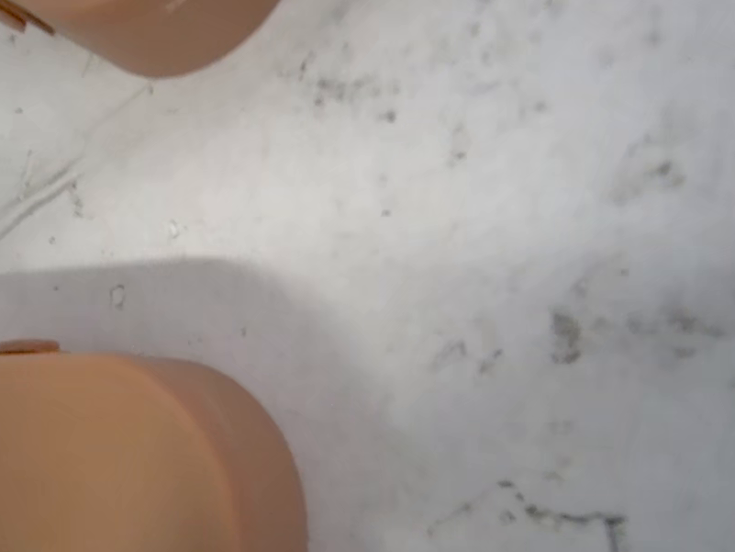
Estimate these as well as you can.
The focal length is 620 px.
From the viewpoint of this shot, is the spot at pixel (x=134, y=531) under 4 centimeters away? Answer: no
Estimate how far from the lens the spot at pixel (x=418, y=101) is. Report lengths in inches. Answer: roughly 4.1 inches
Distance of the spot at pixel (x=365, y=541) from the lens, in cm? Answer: roughly 9.8 centimeters
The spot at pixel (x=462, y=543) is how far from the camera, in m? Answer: roughly 0.095 meters
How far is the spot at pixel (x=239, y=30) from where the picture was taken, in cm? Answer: roughly 11.0 centimeters
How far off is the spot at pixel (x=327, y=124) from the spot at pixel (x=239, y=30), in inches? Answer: roughly 0.9 inches
